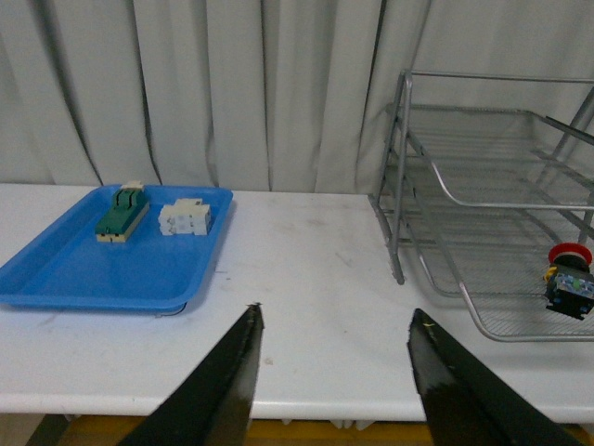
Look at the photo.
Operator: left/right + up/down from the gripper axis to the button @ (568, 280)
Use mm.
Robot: To center the button @ (568, 280) on the tool axis, the gripper moves 253 millimetres to the right and 150 millimetres down.
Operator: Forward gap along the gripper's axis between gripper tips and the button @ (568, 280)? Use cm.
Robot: For the fingertips to be even with the button @ (568, 280), the arm must advance 20.3 centimetres.
